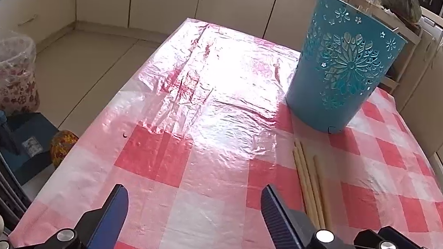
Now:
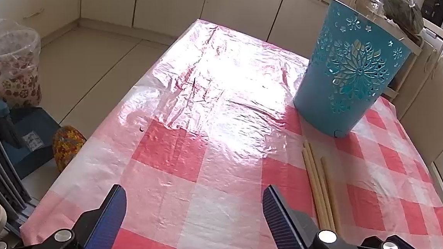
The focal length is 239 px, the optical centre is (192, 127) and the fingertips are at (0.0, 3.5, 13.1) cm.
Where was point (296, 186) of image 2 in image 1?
[285, 187]
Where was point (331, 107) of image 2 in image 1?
[324, 103]
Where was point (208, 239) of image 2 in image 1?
[189, 246]
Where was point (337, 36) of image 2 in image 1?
[326, 30]
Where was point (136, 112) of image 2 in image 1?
[120, 118]
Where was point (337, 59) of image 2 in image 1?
[327, 53]
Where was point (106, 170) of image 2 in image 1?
[89, 178]
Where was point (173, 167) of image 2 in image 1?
[156, 173]
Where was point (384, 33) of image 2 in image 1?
[375, 24]
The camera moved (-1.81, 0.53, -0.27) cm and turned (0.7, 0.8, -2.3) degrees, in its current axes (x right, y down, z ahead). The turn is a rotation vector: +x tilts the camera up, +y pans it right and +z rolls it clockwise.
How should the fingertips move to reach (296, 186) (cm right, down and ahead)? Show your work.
Same point in image 1: (285, 187)
Lens distortion: too large to triangulate
Estimated depth: about 20.3 cm
Right of the camera: about 9.7 cm
Down from the camera: about 5.6 cm
From the fingertips = (right, down, depth) - fingertips = (9.7, 5.6, 20.3) - (0.0, 3.5, 13.1) = (9.7, 2.1, 7.2) cm
Between the fingers? no
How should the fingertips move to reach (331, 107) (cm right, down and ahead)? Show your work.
Same point in image 1: (324, 103)
Lens distortion: too large to triangulate
Estimated depth: about 25.8 cm
Right of the camera: about 17.2 cm
Down from the camera: about -2.5 cm
From the fingertips = (right, down, depth) - fingertips = (17.2, -2.5, 25.8) - (0.0, 3.5, 13.1) = (17.2, -6.0, 12.7) cm
Between the fingers? no
